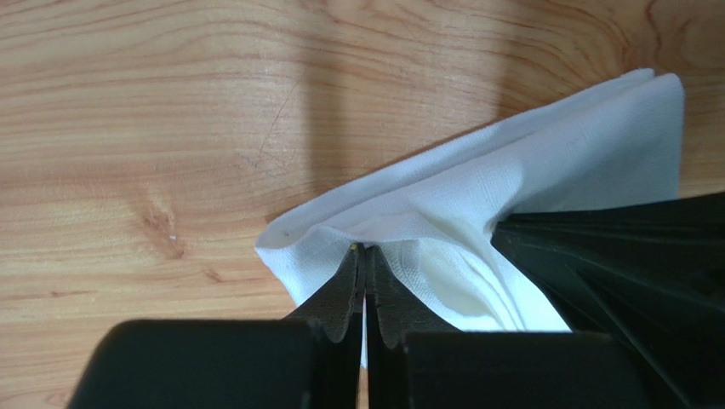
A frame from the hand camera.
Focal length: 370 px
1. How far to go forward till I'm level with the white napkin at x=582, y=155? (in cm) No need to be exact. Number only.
2
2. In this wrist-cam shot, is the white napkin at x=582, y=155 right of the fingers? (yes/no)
Yes
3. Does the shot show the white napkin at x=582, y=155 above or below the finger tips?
Above
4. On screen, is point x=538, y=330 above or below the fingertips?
Below
